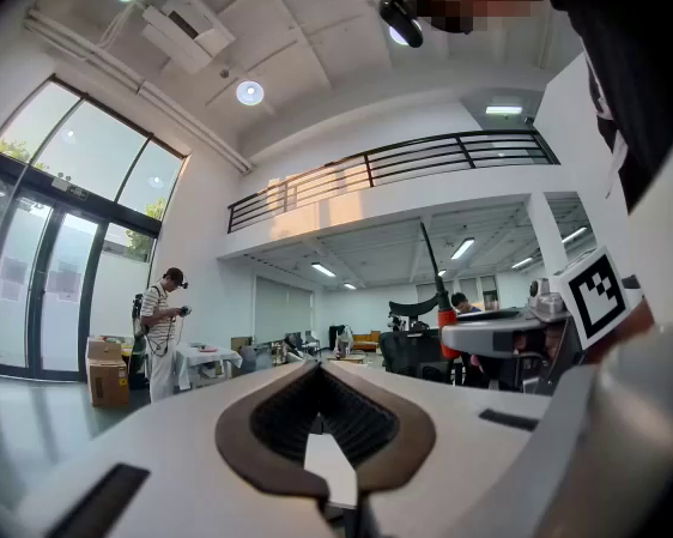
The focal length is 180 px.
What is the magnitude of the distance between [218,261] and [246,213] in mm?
1172

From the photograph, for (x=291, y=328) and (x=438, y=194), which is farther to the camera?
(x=291, y=328)

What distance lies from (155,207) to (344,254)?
4.04m

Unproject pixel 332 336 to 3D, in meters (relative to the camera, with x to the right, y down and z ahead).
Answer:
(-0.128, 2.441, 6.309)

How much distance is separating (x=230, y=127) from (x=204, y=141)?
1.04 m

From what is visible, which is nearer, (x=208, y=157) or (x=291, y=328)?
(x=208, y=157)

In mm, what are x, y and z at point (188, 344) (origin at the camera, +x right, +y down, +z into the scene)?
(-1980, 1022, 1859)

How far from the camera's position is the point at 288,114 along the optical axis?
141.66 inches

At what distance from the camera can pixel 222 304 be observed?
3.29 metres

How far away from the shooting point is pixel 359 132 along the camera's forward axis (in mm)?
3045

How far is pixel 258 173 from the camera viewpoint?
3793 mm

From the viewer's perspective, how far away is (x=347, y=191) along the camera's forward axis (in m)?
2.82

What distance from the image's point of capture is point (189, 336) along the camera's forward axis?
98.58 inches

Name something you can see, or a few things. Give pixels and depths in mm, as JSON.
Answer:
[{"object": "screwdriver", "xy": [446, 320], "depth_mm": 180}, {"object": "striped shirt", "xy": [158, 330], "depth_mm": 1272}]

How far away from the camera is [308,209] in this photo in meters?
2.71

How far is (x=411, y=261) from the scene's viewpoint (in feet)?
16.25

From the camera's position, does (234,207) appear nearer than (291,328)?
Yes

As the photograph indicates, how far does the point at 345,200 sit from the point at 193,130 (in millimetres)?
3561
